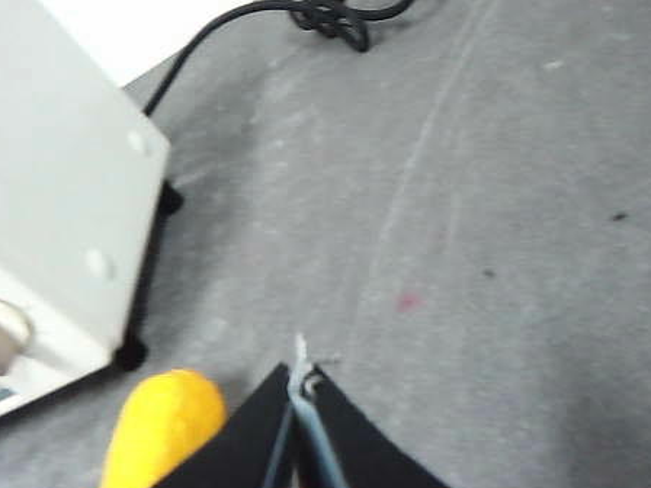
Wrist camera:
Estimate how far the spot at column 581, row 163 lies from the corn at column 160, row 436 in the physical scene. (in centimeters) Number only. 21.1
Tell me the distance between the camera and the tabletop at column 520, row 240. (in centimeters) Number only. 27.7
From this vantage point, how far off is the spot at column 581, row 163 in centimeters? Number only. 28.9
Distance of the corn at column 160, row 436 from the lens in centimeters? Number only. 25.8
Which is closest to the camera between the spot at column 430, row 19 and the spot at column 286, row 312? spot at column 286, row 312
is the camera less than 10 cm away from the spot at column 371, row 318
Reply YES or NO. NO.
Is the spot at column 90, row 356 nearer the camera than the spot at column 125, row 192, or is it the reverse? spot at column 90, row 356
